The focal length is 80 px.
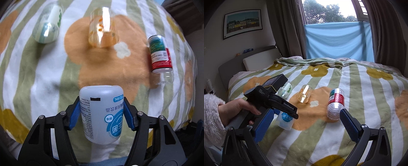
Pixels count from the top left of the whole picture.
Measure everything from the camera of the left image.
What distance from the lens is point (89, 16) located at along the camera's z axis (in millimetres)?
141

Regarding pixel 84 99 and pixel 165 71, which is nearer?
pixel 84 99

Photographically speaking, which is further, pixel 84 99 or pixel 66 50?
pixel 66 50

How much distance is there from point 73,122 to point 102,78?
0.293ft

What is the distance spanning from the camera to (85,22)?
13.8cm

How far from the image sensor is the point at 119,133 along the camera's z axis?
0.087m

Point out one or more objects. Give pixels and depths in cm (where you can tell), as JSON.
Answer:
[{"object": "orange see-through cup", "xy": [103, 34]}, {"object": "white plastic cup", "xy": [102, 112], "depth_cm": 7.9}, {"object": "green-label cup", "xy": [47, 30]}]

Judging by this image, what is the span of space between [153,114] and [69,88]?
0.201m

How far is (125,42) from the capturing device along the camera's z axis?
155mm

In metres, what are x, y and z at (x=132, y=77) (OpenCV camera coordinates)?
(0.059, -0.003, 0.151)

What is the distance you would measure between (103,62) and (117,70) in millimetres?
30

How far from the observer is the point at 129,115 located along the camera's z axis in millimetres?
77

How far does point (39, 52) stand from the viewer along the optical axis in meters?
0.111

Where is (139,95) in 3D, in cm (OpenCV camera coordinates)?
(7.8, 3.5, 15.0)

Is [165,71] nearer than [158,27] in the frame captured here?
Yes

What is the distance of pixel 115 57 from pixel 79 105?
0.106 meters

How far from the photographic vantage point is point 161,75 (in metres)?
0.167

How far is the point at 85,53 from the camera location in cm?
13.4
